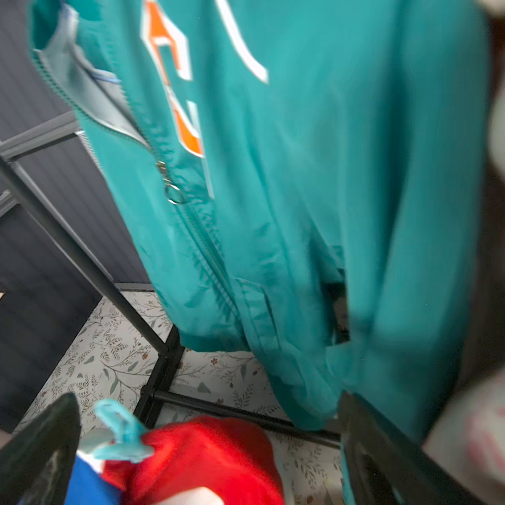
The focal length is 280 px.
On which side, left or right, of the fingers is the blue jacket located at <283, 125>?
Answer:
right
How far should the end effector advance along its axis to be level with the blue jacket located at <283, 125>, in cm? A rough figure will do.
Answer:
6 cm
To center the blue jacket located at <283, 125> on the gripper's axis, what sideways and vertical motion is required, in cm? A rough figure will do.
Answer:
3 cm to the right / 8 cm up
